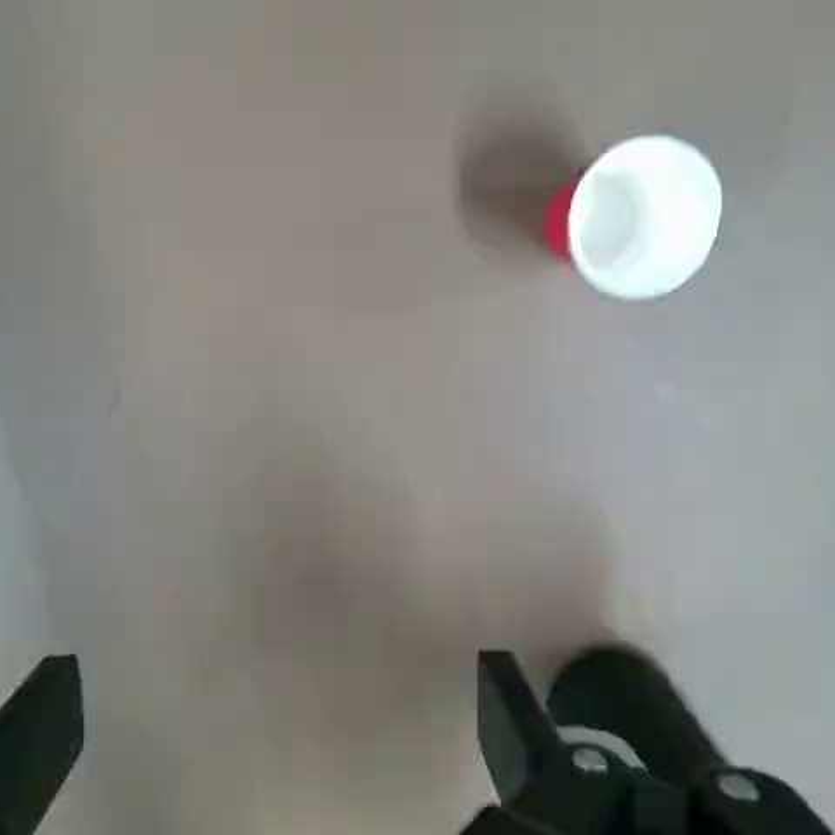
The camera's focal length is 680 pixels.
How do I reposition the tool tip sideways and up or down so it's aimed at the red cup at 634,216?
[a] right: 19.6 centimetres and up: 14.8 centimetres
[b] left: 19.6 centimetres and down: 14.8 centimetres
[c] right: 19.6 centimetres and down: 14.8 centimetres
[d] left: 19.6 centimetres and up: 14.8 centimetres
[a]
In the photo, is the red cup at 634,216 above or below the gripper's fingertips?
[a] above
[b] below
[a]
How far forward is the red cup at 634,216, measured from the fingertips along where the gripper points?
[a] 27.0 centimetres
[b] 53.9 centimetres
[a]
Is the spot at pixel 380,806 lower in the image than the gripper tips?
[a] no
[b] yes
[b]
